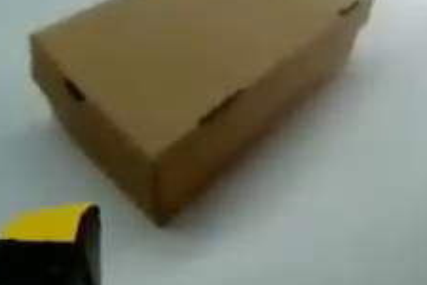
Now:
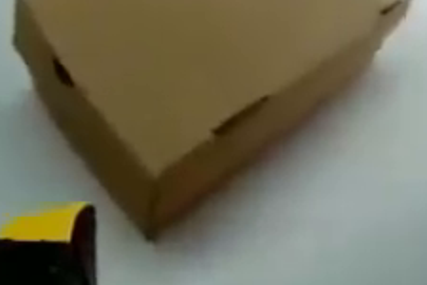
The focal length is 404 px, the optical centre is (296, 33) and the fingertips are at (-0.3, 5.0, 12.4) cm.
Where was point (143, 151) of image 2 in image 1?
[145, 140]
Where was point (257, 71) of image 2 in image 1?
[233, 70]
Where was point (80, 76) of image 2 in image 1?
[90, 92]
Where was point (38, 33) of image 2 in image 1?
[51, 63]
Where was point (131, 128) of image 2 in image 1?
[135, 124]
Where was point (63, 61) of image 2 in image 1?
[74, 81]
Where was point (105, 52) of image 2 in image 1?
[110, 70]
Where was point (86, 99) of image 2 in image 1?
[96, 108]
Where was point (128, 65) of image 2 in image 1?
[129, 78]
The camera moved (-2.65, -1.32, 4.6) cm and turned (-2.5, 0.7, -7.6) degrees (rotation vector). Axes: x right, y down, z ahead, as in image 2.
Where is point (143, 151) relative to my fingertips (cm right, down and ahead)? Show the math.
Same point in image 1: (145, 140)
Lens distortion: large, but it has little effect on this depth
Without the rotation = (145, 140) rotated by (2.5, -0.7, 7.6) degrees = (129, 101)
Disparity in y = 101 − 151 = -50 px
Pixels from centre = 101 − 33 = 68 px
Depth = (focal length × move down − pixels from centre × move ahead) ÷ disparity = (404 × (-1.32) − 68 × 4.6) ÷ (-50) = (-533.28 − 312.8) ÷ (-50) = -846.08 ÷ (-50) = 16.9 cm
Right of the camera ≈ -7.0 cm
Down from the camera ≈ 5.3 cm
Offset = (right, down, depth) − fingertips = (-7.0, 5.3, 16.9) − (-0.3, 5.0, 12.4) = (-6.7, 0.3, 4.5) cm
Between the fingers? no
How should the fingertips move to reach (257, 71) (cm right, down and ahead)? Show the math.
Same point in image 1: (233, 70)
Lens distortion: small
Without the rotation = (233, 70) rotated by (2.5, -0.7, 7.6) degrees = (225, 43)
Disparity in x = 225 − 257 = -32 px
Pixels from centre = 225 − 296 = -71 px
Depth = (focal length × move right − pixels from centre × move ahead) ÷ disparity = (404 × (-2.65) − (-71) × 4.6) ÷ (-32) = (-1070.6 − (-326.6)) ÷ (-32) = -744 ÷ (-32) = 23.2 cm
Right of the camera = (x − centre x) × depth ÷ focal length = (257 − 296) × 23.2 ÷ 404 = -2.2 cm
Down from the camera = (y − centre y) × depth ÷ focal length = (71 − 33) × 23.2 ÷ 404 = 2.2 cm
Offset = (right, down, depth) − fingertips = (-2.2, 2.2, 23.2) − (-0.3, 5.0, 12.4) = (-1.9, -2.8, 10.8) cm
Between the fingers? no
